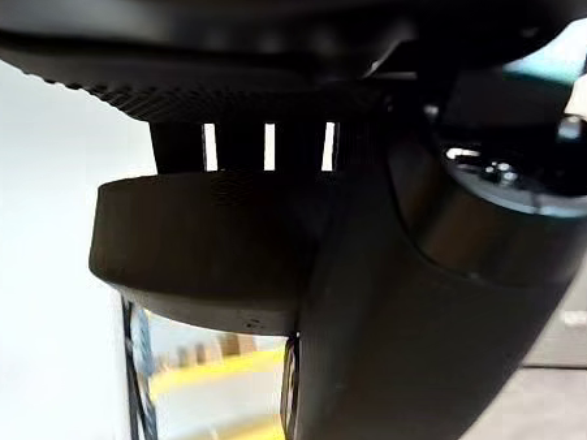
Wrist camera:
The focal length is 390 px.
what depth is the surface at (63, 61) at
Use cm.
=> Estimated at 6.0 cm.
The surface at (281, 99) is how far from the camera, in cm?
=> Close to 8.3 cm.
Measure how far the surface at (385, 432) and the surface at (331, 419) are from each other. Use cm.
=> Just about 1.3 cm.
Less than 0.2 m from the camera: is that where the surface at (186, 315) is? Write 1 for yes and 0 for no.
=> 1
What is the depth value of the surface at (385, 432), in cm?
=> Maybe 9.6 cm.
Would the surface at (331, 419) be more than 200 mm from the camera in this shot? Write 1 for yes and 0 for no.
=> 0
